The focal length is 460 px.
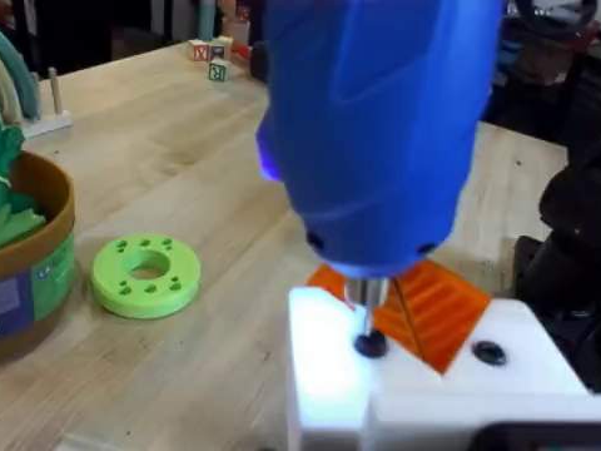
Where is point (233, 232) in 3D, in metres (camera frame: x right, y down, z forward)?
(-0.069, 0.007, 0.463)

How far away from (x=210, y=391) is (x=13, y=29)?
3.074m

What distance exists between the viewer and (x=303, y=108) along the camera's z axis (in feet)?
0.376

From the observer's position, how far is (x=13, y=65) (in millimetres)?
484

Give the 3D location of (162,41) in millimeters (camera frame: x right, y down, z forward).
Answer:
(-768, -1017, 2494)

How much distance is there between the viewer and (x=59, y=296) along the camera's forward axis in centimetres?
30.4

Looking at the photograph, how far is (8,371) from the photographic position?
0.952ft

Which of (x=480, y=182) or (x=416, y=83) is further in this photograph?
(x=480, y=182)

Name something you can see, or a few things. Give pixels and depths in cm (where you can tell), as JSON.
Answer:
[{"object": "lime-green disc", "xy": [145, 272], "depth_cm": 38.7}, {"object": "dark screw", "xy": [371, 341]}, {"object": "white holder", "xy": [327, 363]}]

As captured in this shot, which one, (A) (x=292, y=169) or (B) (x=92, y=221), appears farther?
(B) (x=92, y=221)

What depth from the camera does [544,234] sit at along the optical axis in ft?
1.909

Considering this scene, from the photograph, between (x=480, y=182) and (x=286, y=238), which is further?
(x=480, y=182)

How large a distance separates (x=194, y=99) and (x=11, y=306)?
52.5cm

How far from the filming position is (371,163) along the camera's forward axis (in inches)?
4.52

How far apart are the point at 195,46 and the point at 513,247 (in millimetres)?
668

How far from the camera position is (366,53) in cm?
10.5

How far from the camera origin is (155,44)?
2.424m

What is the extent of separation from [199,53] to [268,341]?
69.5 centimetres
